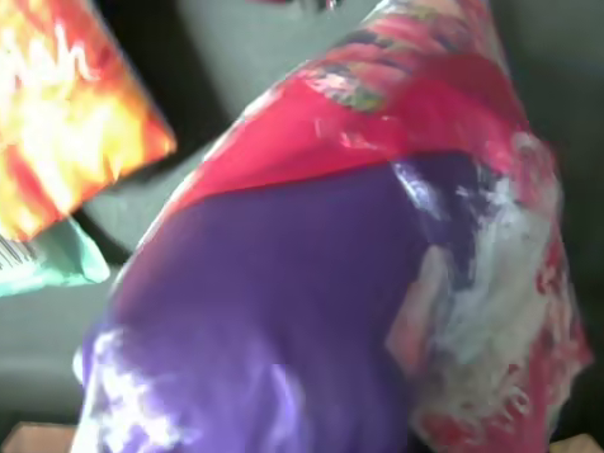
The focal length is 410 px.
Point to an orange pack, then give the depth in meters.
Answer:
(31, 102), 0.092 meters

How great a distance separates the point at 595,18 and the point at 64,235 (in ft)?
0.601

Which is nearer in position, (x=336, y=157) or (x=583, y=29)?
(x=336, y=157)

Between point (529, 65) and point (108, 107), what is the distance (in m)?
0.126

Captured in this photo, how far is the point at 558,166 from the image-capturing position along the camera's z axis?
143 mm

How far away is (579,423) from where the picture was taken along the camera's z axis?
0.557 ft

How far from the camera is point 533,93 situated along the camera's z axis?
135 millimetres

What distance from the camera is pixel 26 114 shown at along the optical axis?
3.63 inches

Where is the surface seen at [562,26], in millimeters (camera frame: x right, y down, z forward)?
(80, -61, 128)

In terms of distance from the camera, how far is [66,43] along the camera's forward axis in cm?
9.0

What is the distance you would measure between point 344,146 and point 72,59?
0.069m

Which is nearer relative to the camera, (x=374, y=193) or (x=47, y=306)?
(x=374, y=193)

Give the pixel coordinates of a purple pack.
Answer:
[286,303]

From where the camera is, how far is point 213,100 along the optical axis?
0.134m

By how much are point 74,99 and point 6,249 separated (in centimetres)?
6.0

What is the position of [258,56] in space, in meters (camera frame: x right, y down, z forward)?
(-0.014, -0.054, 0.130)

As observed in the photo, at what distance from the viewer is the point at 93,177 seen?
10.4cm

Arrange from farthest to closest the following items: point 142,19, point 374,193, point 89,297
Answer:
1. point 89,297
2. point 142,19
3. point 374,193

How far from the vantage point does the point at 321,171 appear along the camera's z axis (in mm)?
63
